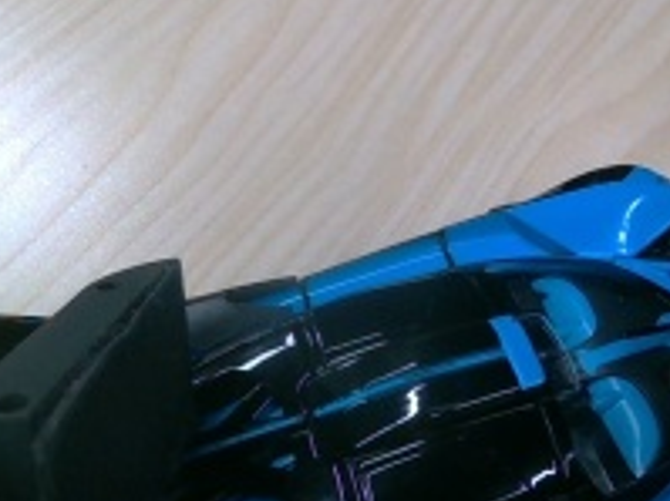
Judging by eye, the spot at (526, 458) is 9.2 cm from the camera.
Judging by eye, the car at (617, 237) is 11.7 cm from the camera.
Of the spot at (587, 136) and the spot at (203, 479), the one nearer the lens is the spot at (203, 479).
For the spot at (321, 226) versus the spot at (116, 42), closer to the camera is the spot at (321, 226).
The segment joining the spot at (587, 136) and the car at (617, 237) has a length of 5.6 cm.
